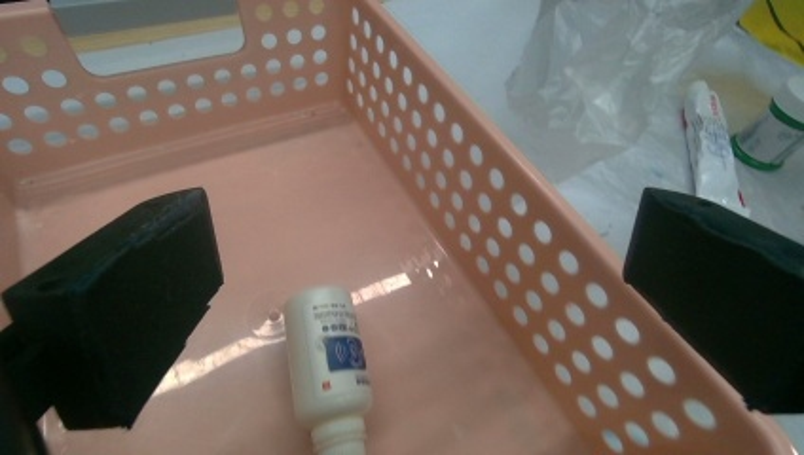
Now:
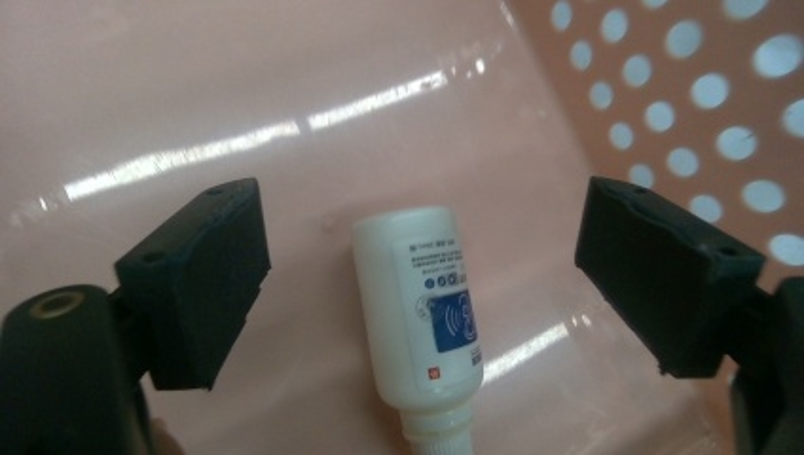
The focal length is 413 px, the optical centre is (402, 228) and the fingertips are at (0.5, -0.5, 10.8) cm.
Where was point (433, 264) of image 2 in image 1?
[328, 317]
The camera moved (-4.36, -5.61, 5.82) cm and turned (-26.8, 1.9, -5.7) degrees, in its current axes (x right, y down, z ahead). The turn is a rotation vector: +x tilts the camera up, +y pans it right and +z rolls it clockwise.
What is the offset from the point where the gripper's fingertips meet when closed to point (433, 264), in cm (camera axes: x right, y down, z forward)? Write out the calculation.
In image 1: (328, 317)
Lens distortion: small
With the camera's turn undone = (328, 317) rotated by (26.8, -1.9, 5.7) degrees = (314, 112)
Parallax in y = 112 - 264 = -152 px
Pixels from centre = 112 - 228 = -116 px
Depth = (focal length · move down - pixels from centre · move ahead) / parallax = (413 · (-5.61) - (-116) · 5.82) / (-152) = (-2316.93 - (-675.12)) / (-152) = -1641.81 / (-152) = 10.8 cm
Right of the camera = (x - centre x) · depth / focal length = (433 - 402) · 10.8 / 413 = 0.8 cm
Down from the camera = (y - centre y) · depth / focal length = (264 - 228) · 10.8 / 413 = 0.9 cm
Offset = (right, down, depth) - fingertips = (0.8, 0.9, 10.8) - (0.5, -0.5, 10.8) = (0.3, 1.4, 0.0) cm
Would the fingertips close on that exact spot? maybe
